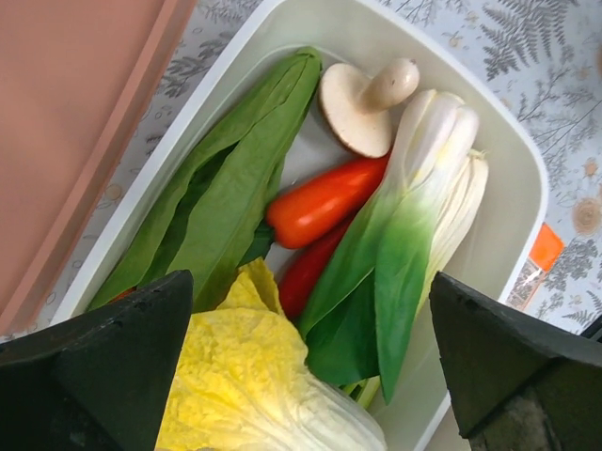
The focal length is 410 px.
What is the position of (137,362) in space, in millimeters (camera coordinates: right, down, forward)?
(-42, 36, 106)

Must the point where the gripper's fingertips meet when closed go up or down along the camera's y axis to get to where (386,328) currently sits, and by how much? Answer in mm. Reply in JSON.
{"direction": "down", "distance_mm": 49}

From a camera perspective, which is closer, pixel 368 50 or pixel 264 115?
pixel 264 115

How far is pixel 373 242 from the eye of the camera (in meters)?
0.286

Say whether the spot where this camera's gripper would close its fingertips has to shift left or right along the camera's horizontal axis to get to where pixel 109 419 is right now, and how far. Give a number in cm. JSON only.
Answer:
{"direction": "left", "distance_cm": 4.6}

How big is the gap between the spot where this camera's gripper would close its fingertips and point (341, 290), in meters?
0.135

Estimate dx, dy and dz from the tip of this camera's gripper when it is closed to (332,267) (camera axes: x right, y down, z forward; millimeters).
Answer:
(21, 10, 148)

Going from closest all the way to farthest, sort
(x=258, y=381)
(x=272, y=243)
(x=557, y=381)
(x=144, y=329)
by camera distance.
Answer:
(x=557, y=381) → (x=144, y=329) → (x=258, y=381) → (x=272, y=243)

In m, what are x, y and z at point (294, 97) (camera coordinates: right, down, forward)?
(-0.004, -0.096, 0.304)

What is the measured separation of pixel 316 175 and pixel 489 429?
27.4cm

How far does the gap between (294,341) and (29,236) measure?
203 millimetres

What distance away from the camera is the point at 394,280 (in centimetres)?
27.8

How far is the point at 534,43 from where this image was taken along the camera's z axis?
1.329 ft

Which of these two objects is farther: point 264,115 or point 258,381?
point 264,115

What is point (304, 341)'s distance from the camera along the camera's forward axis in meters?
0.295

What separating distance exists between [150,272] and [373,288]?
151 millimetres

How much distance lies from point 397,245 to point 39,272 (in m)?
0.245

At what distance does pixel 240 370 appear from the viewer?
0.829ft

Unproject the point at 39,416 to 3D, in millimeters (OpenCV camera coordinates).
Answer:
(-44, 32, 69)

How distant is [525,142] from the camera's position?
12.37 inches

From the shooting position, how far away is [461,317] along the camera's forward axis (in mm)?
114

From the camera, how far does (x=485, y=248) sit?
13.60 inches

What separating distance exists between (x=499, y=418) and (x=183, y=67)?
322mm

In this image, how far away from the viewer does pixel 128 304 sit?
10.7 cm

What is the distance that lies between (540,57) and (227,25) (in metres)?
0.317

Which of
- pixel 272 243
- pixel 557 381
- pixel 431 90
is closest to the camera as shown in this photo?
pixel 557 381
